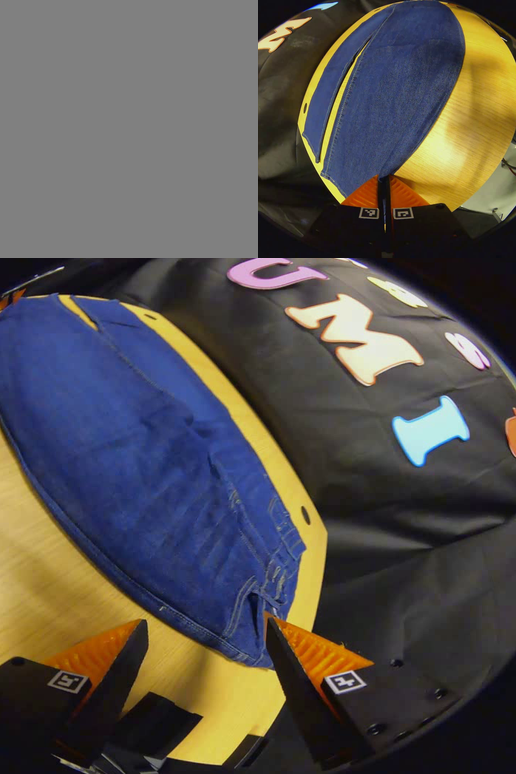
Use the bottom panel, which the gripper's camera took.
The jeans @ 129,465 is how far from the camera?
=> About 183 millimetres.
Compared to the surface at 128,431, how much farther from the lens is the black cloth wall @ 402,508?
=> About 555 millimetres.
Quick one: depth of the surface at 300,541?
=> About 510 millimetres.
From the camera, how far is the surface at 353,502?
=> About 804 millimetres.
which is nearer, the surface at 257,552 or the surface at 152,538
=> The surface at 152,538.
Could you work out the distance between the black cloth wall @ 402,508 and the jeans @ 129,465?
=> About 861 millimetres.
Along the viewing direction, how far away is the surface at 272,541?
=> About 363 millimetres.
